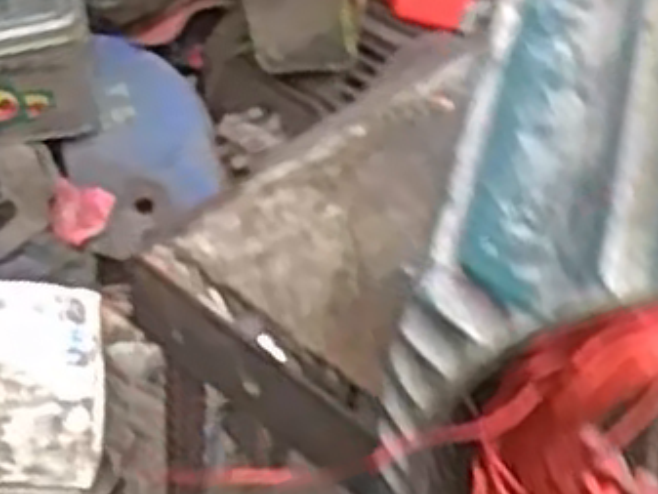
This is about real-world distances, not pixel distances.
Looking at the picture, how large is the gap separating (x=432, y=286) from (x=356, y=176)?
259 millimetres

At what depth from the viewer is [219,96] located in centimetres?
113.8

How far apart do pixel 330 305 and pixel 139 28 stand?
63.5 centimetres

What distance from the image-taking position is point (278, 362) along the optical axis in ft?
1.782

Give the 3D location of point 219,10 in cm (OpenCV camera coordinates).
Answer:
(-9.2, -19.8, 117.7)

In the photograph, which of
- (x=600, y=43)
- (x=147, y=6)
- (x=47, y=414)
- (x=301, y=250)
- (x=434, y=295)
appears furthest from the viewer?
(x=147, y=6)

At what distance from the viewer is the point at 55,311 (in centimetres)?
94.7

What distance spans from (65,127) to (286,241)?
49.5 cm

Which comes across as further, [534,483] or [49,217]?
[49,217]

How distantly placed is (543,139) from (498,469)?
0.287 feet

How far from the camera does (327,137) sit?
63.0 cm

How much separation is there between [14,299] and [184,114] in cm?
24.7

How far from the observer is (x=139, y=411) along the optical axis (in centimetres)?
101.3

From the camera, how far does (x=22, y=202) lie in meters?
1.020

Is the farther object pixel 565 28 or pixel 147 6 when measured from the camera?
pixel 147 6

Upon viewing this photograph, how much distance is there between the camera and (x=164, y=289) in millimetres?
569

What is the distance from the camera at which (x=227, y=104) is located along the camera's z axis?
3.743ft

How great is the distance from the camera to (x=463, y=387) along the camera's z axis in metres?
0.345

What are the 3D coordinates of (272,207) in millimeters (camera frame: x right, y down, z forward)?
(-24, -16, 594)

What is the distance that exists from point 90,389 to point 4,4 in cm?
28.4

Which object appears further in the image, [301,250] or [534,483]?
[301,250]

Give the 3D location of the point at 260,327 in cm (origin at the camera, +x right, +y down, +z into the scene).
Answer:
(-2.7, 3.2, 55.5)

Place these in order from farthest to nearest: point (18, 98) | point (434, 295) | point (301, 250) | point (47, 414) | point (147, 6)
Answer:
point (147, 6) → point (18, 98) → point (47, 414) → point (301, 250) → point (434, 295)
